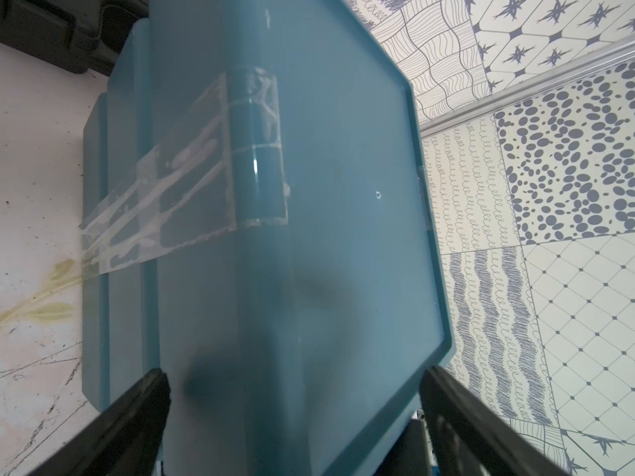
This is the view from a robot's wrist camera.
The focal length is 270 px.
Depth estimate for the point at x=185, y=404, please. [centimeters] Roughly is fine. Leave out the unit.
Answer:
9
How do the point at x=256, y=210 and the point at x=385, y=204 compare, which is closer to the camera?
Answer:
point at x=256, y=210
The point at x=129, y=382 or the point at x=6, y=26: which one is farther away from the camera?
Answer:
point at x=6, y=26
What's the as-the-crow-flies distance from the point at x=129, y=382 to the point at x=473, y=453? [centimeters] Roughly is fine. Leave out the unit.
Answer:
14
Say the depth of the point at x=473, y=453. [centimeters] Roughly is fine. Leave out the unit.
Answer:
8
